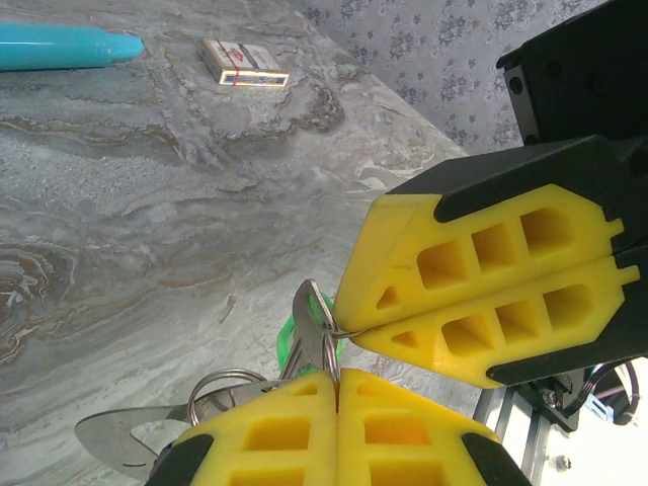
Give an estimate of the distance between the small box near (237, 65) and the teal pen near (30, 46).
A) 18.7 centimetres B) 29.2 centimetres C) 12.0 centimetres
A
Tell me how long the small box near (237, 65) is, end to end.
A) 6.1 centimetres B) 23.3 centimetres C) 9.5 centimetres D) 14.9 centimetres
C
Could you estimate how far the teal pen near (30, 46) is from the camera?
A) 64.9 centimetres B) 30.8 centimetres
B
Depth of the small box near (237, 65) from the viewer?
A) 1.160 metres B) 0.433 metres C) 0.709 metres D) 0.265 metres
B
